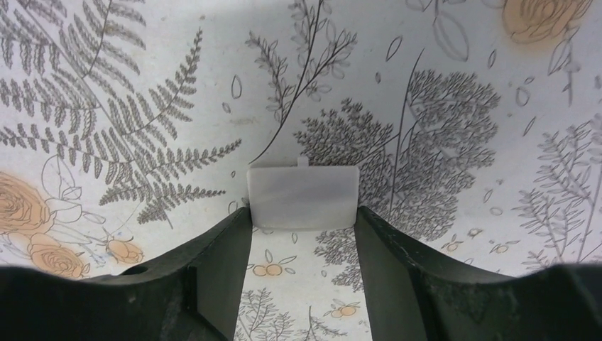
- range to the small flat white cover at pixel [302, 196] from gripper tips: 0.5 inches
